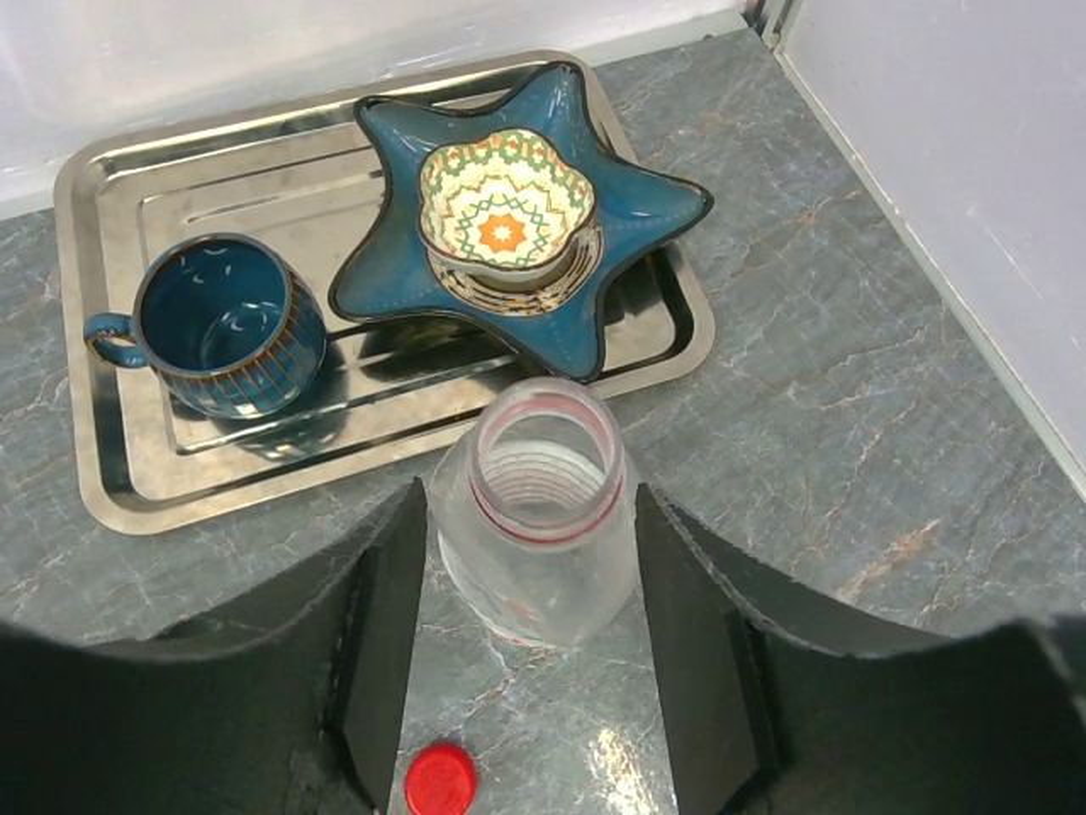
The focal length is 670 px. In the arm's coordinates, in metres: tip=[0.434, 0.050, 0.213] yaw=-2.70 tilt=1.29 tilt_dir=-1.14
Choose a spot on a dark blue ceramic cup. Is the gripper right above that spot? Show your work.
Dark blue ceramic cup: pixel (224, 321)
Where the gripper would land: (527, 613)
Gap right in the image ≈ -0.165 m
Gap up in the image ≈ 0.152 m
Image right, in the arm's axes = (cos(yaw), sin(yaw)) = (cos(-2.70), sin(-2.70)) = (-0.904, -0.427)
Image up, in the arm's axes = (-sin(yaw), cos(yaw)) = (0.427, -0.904)
Move = gap right · image right + gap up · image up = -0.165 · (-0.904, -0.427) + 0.152 · (0.427, -0.904) = (0.214, -0.067) m
Target = tip + move = (0.434, 0.050) + (0.214, -0.067) = (0.648, -0.017) m
Length of the move = √(0.214² + (-0.067)²) = 0.224 m
Lined up (within 0.02 m)? 0.224 ≥ 0.02, so no
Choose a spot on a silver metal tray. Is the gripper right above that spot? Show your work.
Silver metal tray: pixel (284, 174)
Where the gripper would land: (527, 613)
Gap right in the image ≈ -0.154 m
Gap up in the image ≈ 0.269 m
Image right, in the arm's axes = (cos(yaw), sin(yaw)) = (cos(-2.70), sin(-2.70)) = (-0.904, -0.427)
Image up, in the arm's axes = (-sin(yaw), cos(yaw)) = (0.427, -0.904)
Move = gap right · image right + gap up · image up = -0.154 · (-0.904, -0.427) + 0.269 · (0.427, -0.904) = (0.254, -0.177) m
Target = tip + move = (0.434, 0.050) + (0.254, -0.177) = (0.688, -0.127) m
Length of the move = √(0.254² + (-0.177)²) = 0.310 m
Lined up (within 0.02 m)? 0.310 ≥ 0.02, so no
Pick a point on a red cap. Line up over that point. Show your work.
Red cap: pixel (438, 785)
Where the gripper would land: (527, 613)
Gap right in the image ≈ -0.039 m
Gap up in the image ≈ -0.075 m
Image right, in the arm's axes = (cos(yaw), sin(yaw)) = (cos(-2.70), sin(-2.70)) = (-0.904, -0.427)
Image up, in the arm's axes = (-sin(yaw), cos(yaw)) = (0.427, -0.904)
Move = gap right · image right + gap up · image up = -0.039 · (-0.904, -0.427) + (-0.075) · (0.427, -0.904) = (0.003, 0.084) m
Target = tip + move = (0.434, 0.050) + (0.003, 0.084) = (0.437, 0.134) m
Length of the move = √(0.003² + 0.084²) = 0.084 m
Already lined up (within 0.02 m)? 0.084 ≥ 0.02, so no
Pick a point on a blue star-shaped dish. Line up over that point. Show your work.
Blue star-shaped dish: pixel (391, 279)
Where the gripper would land: (527, 613)
Gap right in the image ≈ -0.075 m
Gap up in the image ≈ 0.175 m
Image right, in the arm's axes = (cos(yaw), sin(yaw)) = (cos(-2.70), sin(-2.70)) = (-0.904, -0.427)
Image up, in the arm's axes = (-sin(yaw), cos(yaw)) = (0.427, -0.904)
Move = gap right · image right + gap up · image up = -0.075 · (-0.904, -0.427) + 0.175 · (0.427, -0.904) = (0.143, -0.126) m
Target = tip + move = (0.434, 0.050) + (0.143, -0.126) = (0.577, -0.076) m
Length of the move = √(0.143² + (-0.126)²) = 0.191 m
Already lined up (within 0.02 m)? 0.191 ≥ 0.02, so no
